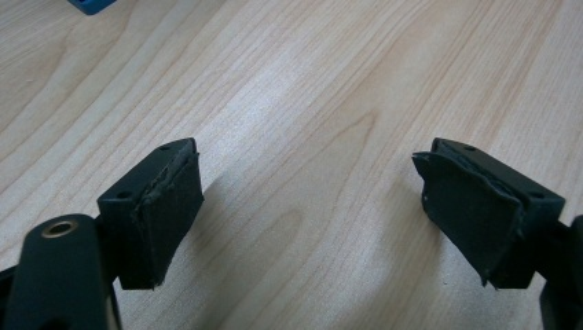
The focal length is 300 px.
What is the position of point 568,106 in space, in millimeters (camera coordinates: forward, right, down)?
(119, 111, -24)

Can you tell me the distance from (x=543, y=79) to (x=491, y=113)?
1.25 inches

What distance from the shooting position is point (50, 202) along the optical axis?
102 millimetres

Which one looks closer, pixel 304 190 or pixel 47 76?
pixel 304 190

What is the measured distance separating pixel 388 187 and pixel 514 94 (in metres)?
0.070

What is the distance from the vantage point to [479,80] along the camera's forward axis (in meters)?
0.124

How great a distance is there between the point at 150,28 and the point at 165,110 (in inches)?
1.88

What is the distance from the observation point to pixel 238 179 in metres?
0.106

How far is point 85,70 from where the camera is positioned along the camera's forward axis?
0.126 m

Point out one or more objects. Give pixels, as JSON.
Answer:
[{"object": "rack", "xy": [90, 6]}]

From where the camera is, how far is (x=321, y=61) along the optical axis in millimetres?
128

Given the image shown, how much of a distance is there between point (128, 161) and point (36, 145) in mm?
37

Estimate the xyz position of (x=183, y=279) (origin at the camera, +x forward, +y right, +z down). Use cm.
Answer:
(9.2, -3.4, 3.6)

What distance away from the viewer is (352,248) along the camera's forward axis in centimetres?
9.6

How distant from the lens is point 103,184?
10.5cm

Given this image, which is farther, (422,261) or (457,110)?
(457,110)

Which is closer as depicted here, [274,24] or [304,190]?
[304,190]

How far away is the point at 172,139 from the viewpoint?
0.112 meters
